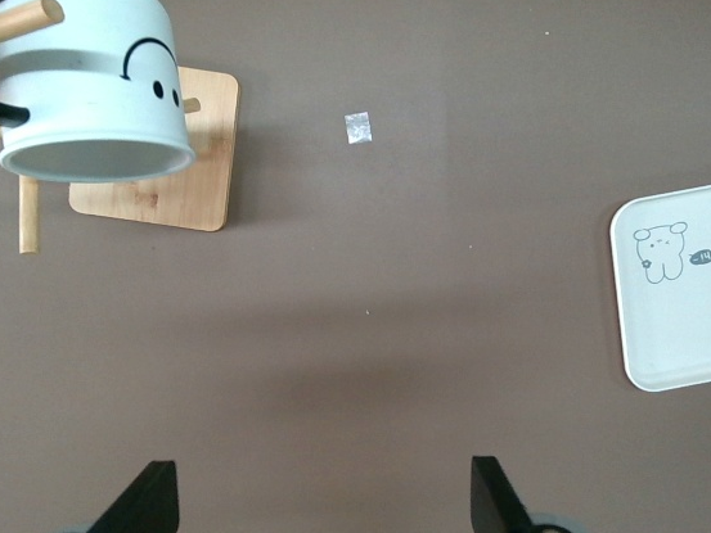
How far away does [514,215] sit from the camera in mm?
534

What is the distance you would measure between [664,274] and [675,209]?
7.1 cm

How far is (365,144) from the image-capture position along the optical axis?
0.524 meters

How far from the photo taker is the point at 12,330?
537 millimetres

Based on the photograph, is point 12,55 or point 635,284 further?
point 635,284

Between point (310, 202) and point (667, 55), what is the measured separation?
40.3cm

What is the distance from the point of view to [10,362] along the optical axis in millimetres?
541

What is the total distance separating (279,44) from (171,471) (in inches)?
18.33

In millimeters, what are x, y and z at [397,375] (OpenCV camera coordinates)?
(47, 122, 551)

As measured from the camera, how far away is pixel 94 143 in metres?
0.292

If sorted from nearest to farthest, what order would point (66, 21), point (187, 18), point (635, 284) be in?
point (66, 21) → point (187, 18) → point (635, 284)

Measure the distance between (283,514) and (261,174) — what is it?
0.387m

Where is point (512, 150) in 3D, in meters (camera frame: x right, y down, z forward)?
(0.166, -0.122, 0.527)

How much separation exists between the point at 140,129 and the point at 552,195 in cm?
42.6

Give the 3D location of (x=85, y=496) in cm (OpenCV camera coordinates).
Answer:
(-30.9, 26.4, 55.9)

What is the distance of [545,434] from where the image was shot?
0.561 metres

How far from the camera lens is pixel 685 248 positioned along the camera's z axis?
0.540 meters

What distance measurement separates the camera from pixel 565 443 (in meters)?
0.563

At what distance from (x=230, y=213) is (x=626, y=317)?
447 millimetres

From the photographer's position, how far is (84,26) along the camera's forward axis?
236 millimetres

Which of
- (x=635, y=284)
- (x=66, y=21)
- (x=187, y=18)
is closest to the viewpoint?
(x=66, y=21)

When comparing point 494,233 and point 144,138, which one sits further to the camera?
point 494,233

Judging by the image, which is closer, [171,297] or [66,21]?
[66,21]
